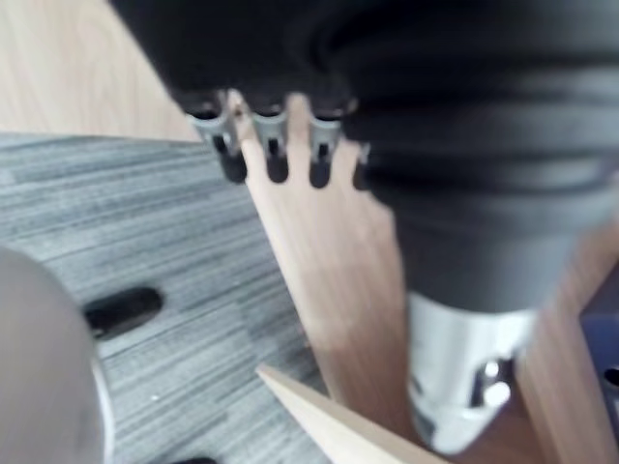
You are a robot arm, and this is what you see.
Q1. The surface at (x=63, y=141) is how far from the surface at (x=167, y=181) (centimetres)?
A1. Approximately 17.0 centimetres

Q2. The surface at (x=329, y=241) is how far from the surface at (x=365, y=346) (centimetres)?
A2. Approximately 24.9 centimetres

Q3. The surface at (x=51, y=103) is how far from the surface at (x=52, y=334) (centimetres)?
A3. Approximately 35.3 centimetres

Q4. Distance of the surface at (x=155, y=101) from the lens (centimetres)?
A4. Approximately 41.5 centimetres

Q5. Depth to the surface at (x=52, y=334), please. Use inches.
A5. Approximately 7.3 inches

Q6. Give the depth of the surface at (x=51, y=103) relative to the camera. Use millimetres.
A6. Approximately 379 millimetres

